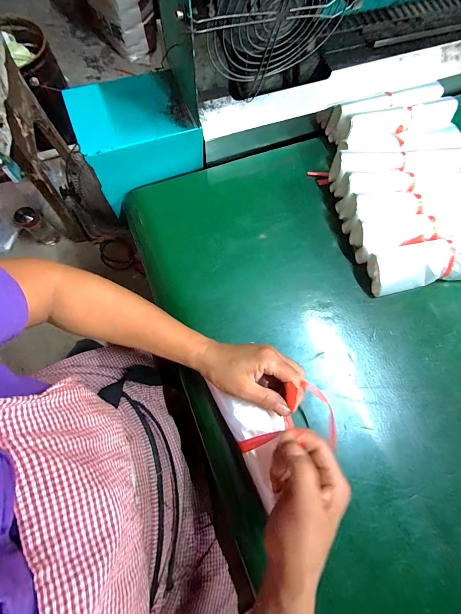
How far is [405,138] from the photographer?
0.461m

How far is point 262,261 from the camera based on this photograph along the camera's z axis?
44.4 cm

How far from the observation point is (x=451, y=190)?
1.366ft

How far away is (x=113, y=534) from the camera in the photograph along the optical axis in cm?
23.5

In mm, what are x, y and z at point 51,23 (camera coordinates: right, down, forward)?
(-907, -1442, 1401)

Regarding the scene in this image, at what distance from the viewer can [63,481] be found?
22.6 centimetres

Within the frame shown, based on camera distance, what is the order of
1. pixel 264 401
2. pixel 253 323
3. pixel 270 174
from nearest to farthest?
pixel 264 401 < pixel 253 323 < pixel 270 174

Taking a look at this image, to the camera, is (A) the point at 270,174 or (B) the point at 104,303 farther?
(A) the point at 270,174

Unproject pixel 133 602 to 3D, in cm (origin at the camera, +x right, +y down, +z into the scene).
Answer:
(-7.5, 22.8, 25.3)

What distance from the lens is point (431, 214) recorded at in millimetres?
408

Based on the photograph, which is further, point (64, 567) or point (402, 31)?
point (402, 31)

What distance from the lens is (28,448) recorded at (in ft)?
0.710

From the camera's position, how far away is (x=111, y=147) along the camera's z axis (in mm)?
385

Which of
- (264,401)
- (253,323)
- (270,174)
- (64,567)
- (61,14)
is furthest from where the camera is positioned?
(61,14)

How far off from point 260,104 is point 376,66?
21.2cm

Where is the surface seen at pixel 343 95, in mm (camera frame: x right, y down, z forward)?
(186, -351, 448)

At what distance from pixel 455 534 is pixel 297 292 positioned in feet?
1.110

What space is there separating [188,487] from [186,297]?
298mm

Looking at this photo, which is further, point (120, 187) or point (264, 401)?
point (120, 187)

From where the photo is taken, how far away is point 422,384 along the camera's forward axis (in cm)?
39.8

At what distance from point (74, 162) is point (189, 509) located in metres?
1.187

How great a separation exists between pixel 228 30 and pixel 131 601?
1.744 ft

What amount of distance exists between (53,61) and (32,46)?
7.93 inches
